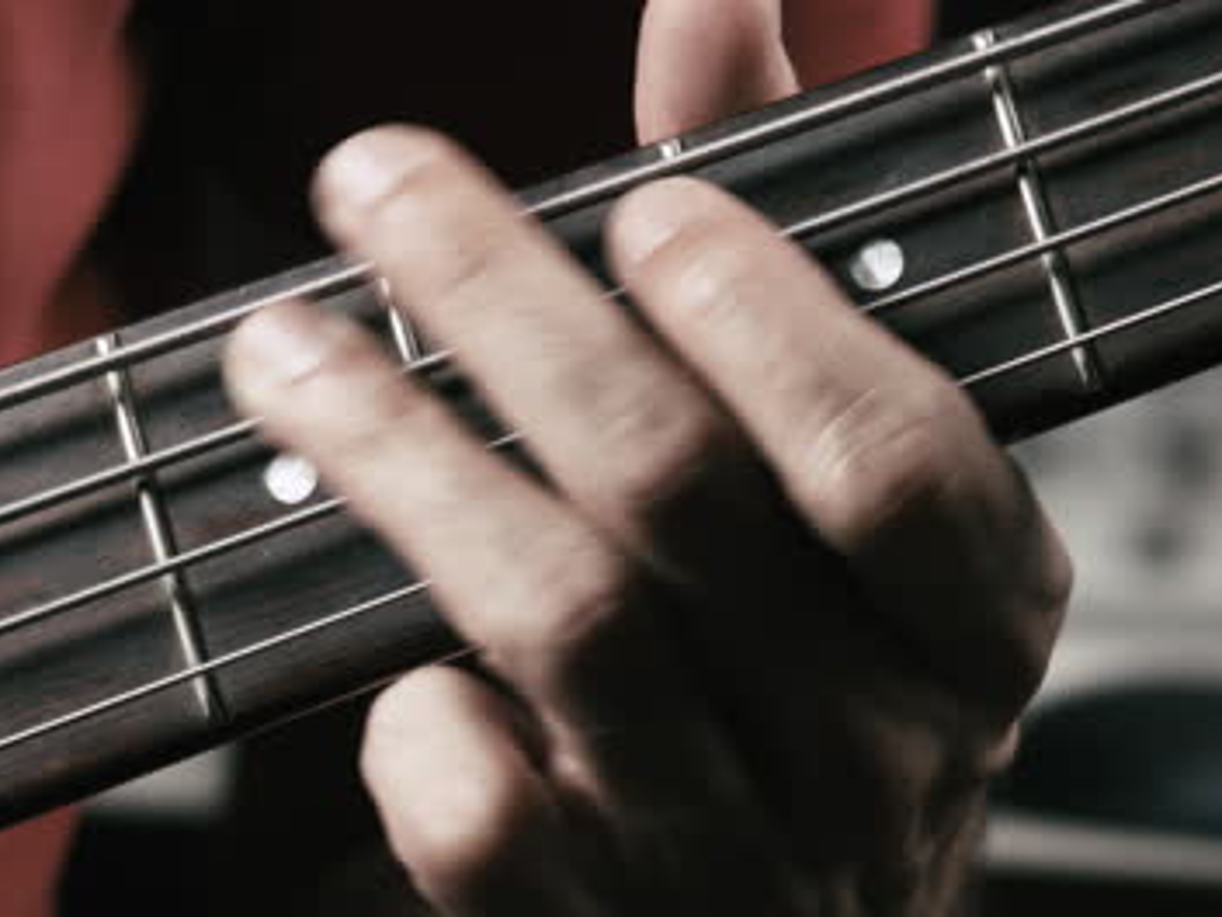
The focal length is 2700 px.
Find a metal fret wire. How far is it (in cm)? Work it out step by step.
Pixel: (157, 529)
Edge pixels: (102, 335), (213, 720)
Size in pixels = √((213 - 102)² + (720 - 335)²) = 401 px
Actual size ≈ 5.3 cm
Depth = focal length · actual size / size in pixels = 2700 · 5.3 / 401 = 35.7 cm
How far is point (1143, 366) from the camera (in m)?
0.353
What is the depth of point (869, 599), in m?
0.341
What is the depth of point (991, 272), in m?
0.353
